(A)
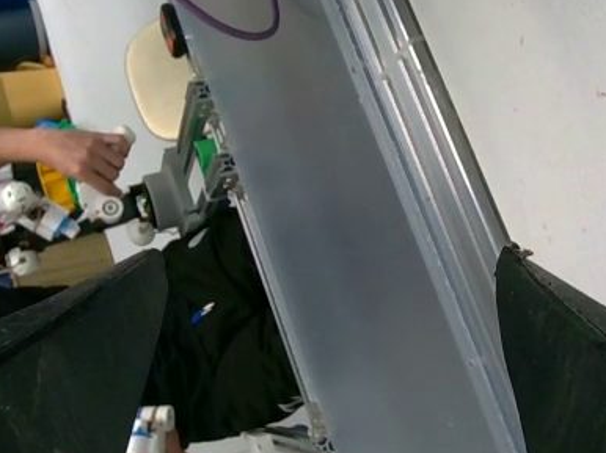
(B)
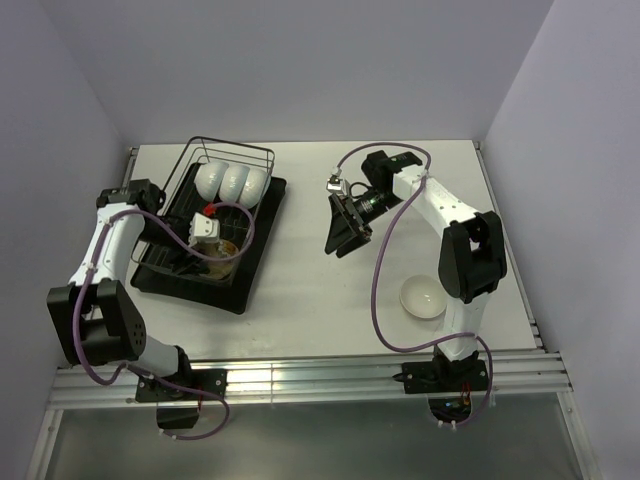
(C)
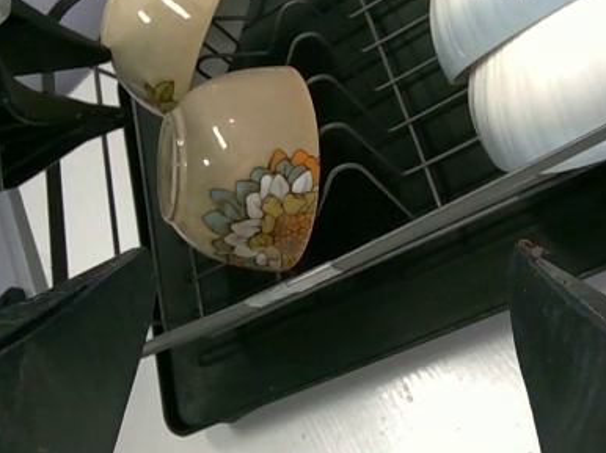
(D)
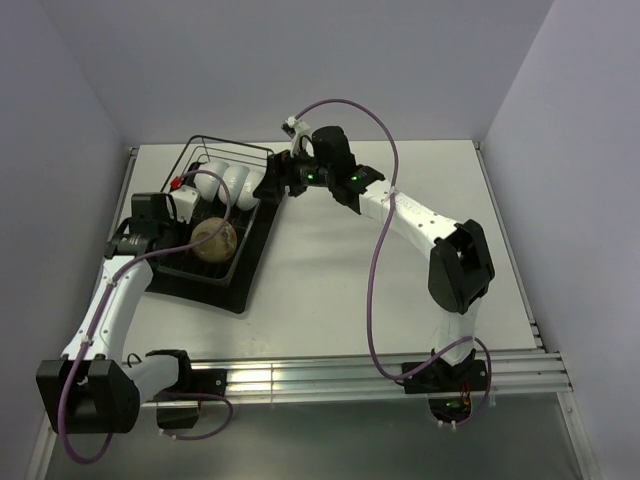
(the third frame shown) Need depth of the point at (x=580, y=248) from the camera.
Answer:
306mm
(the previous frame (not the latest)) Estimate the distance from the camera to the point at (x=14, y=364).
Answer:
94mm
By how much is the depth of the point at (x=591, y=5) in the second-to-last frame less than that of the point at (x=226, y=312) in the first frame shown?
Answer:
881mm
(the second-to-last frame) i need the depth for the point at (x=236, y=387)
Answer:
399mm
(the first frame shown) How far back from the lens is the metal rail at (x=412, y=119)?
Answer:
433mm
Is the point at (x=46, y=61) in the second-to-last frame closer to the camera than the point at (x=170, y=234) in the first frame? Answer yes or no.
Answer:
yes
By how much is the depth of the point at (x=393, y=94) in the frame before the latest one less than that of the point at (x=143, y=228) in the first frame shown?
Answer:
749mm
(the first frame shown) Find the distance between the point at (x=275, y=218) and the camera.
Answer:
804mm
